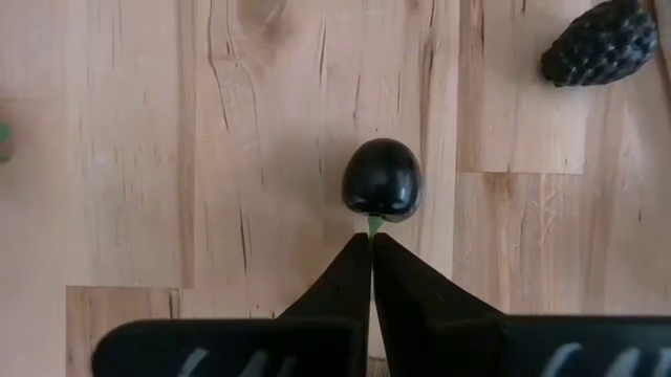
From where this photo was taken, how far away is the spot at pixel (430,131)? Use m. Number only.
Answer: 0.111
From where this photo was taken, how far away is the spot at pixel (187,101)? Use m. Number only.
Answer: 0.110
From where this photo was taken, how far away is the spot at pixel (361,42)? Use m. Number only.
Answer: 0.109
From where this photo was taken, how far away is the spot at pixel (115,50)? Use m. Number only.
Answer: 0.109
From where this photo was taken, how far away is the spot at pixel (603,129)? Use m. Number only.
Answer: 0.111
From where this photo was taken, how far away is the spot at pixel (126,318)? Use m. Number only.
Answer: 0.114
